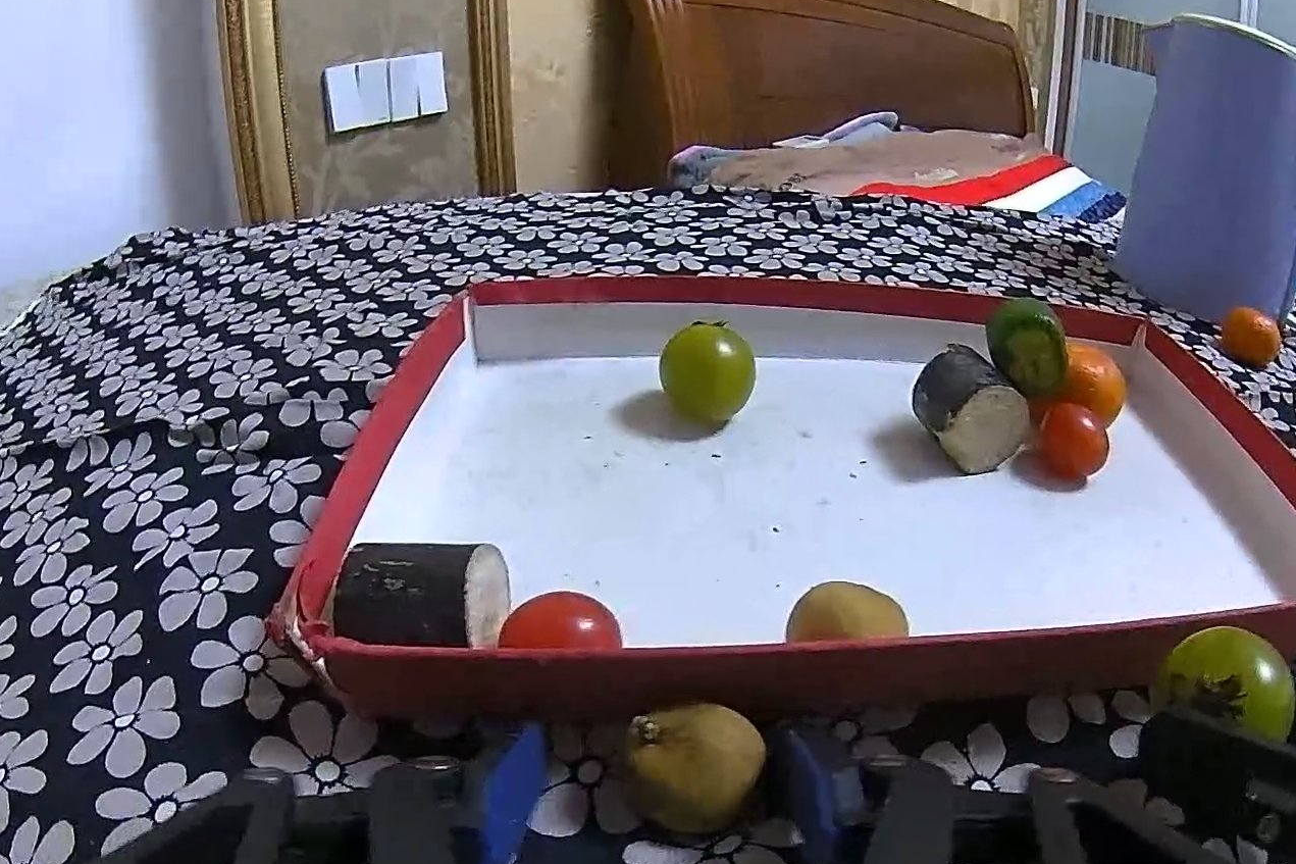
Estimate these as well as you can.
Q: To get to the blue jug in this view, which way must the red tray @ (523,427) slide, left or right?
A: right
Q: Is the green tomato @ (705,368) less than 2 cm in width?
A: No
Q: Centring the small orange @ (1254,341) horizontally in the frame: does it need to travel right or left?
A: left
